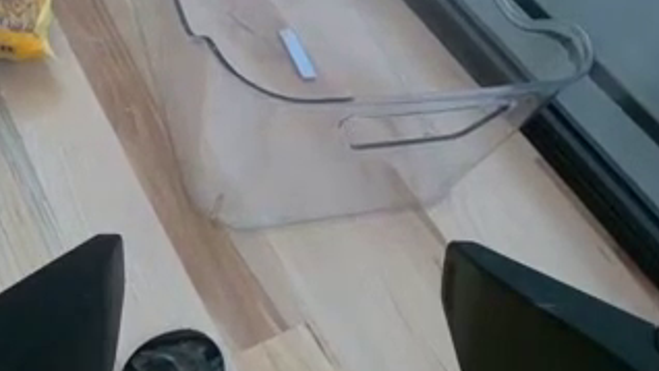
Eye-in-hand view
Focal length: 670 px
Distance of the spot at x=374, y=202 from the lens?
Somewhere near 33.8 centimetres.

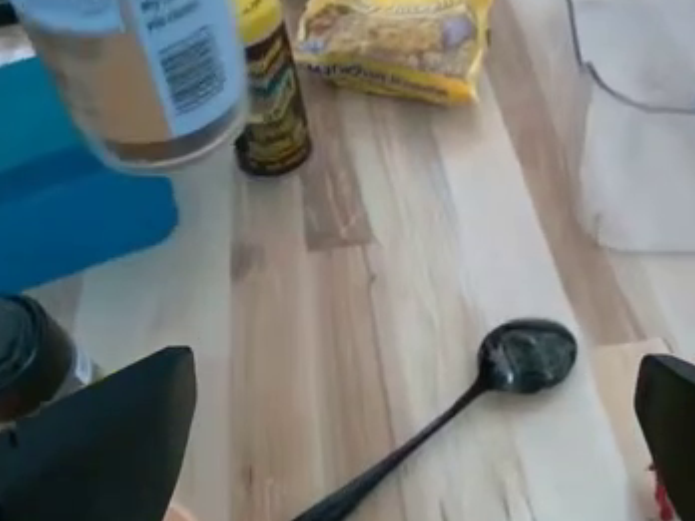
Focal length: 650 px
Distance of the spot at x=74, y=310 from the lens?
Somewhere near 36.6 centimetres.

